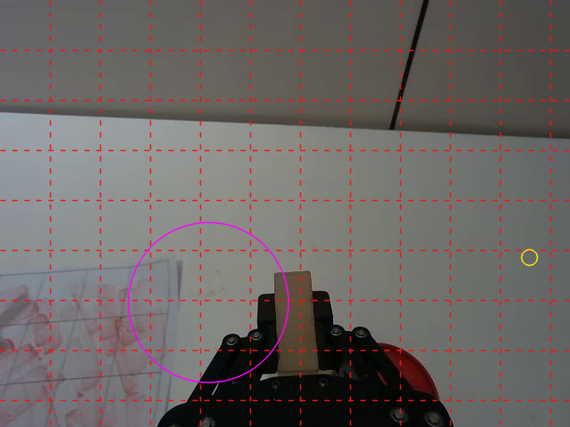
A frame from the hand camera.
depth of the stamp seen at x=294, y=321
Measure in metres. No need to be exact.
0.15 m
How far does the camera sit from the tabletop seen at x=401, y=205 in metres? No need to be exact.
0.28 m
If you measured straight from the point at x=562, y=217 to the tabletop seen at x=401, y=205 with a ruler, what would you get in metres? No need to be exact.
0.12 m
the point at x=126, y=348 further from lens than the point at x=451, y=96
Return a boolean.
False
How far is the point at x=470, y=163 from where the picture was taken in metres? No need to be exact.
0.30 m
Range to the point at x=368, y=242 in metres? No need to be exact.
0.27 m
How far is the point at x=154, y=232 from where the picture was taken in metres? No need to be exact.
0.27 m
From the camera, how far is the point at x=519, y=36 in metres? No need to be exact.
0.26 m
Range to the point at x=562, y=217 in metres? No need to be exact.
0.27 m
